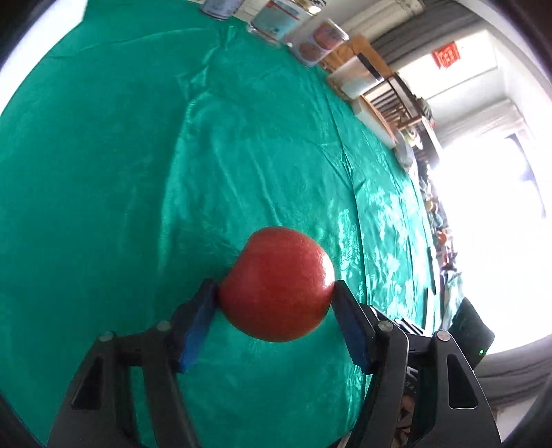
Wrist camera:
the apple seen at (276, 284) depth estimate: 10.2 centimeters
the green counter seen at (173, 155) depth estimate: 15.0 centimeters
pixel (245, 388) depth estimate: 13.3 centimeters
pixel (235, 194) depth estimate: 17.8 centimeters
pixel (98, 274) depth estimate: 9.7 centimeters
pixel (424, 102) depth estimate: 164.9 centimeters
